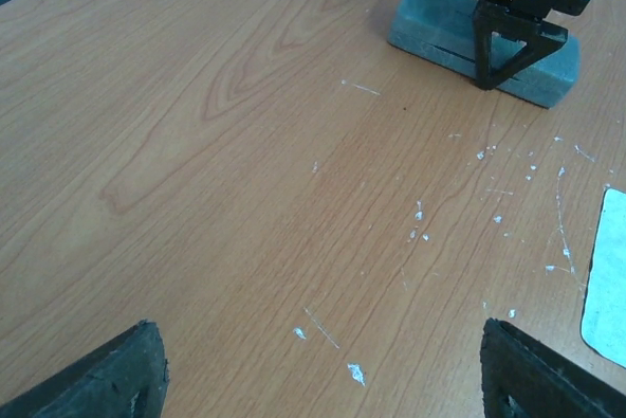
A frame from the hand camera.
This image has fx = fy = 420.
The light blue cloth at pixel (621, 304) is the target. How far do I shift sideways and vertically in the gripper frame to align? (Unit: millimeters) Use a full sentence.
Aligning the claw with the light blue cloth at pixel (621, 304) in the gripper's own frame takes 202 mm to the right and 109 mm down.

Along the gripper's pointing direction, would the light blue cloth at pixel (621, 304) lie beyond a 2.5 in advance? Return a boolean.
true

